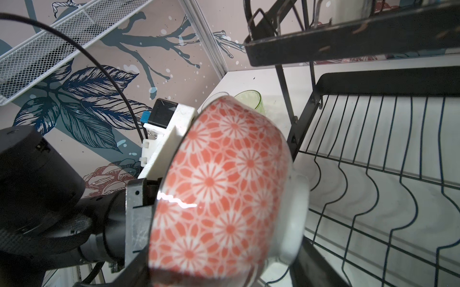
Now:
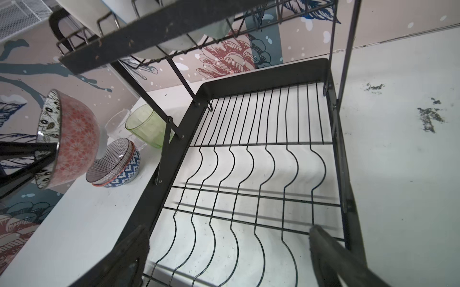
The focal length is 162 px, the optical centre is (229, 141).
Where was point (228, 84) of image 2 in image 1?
[362, 79]
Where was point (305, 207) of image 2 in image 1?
out of view
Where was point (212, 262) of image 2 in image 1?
out of view
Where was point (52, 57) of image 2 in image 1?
[160, 30]
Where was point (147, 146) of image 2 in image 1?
hidden
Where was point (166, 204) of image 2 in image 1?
hidden
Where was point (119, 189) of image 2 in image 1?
hidden
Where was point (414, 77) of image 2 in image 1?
out of view
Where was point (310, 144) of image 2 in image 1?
out of view
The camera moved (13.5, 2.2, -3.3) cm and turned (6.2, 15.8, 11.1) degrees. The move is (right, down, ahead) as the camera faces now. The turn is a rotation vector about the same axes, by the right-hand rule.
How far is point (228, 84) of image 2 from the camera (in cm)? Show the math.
Match in image 1: (362, 79)
Lens distortion: small
Corrected for the turn = (362, 79) rotated by (-6.2, -15.8, -11.1) degrees = (287, 90)
Disparity in x = 287 - 228 = 59 px
Pixels from centre = 287 - 229 = 58 px
Depth = (focal length * move right - pixels from centre * move ahead) / disparity = (162 * 13.5 - 58 * (-3.3)) / 59 = (2187 - (-191.4)) / 59 = 2378.4 / 59 = 40.3 cm
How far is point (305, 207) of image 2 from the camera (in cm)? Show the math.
Match in image 1: out of view, so can't triangulate
Estimated depth: about 22.7 cm
